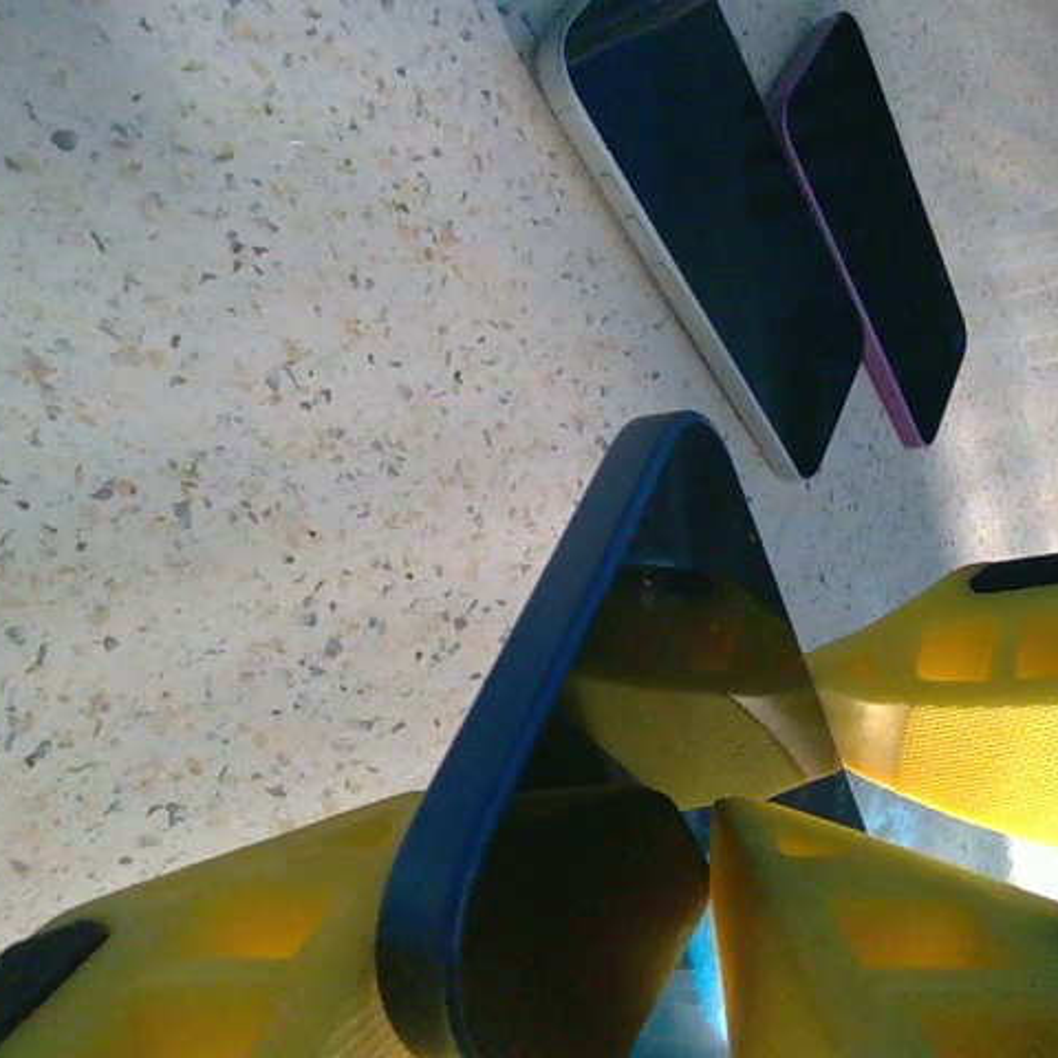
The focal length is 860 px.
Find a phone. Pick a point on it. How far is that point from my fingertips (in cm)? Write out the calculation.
Where the fingertips would meet: pixel (580, 843), depth ≈ 9.3 cm
Phone: pixel (829, 111), depth ≈ 27.1 cm
Ahead = object depth − fingertip depth = 27.1 − 9.3 = 17.8 cm
Right of the fingertips ≈ 8.2 cm
Down from the fingertips ≈ -16.7 cm
Total distance = √(ahead² + right² + down²) = √(17.8² + 8.2² + (-16.7)²) = 25.7 cm
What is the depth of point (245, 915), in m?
0.070
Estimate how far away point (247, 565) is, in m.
0.144
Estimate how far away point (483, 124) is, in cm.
18.3
